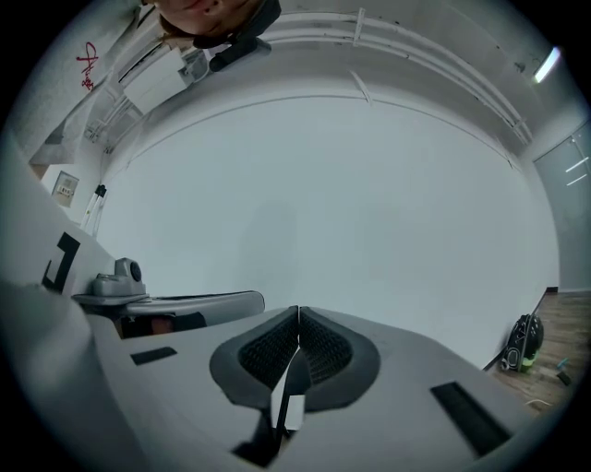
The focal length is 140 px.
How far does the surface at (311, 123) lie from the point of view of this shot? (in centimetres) Around 64.7 cm.
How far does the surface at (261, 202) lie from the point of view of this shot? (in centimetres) Around 56.2 cm.
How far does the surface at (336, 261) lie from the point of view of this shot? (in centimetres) Around 49.7 cm.
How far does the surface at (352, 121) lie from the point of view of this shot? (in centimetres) Around 63.4 cm.
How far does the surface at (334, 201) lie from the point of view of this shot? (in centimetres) Around 54.5 cm.
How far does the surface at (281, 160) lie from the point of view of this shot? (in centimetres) Around 60.1 cm.
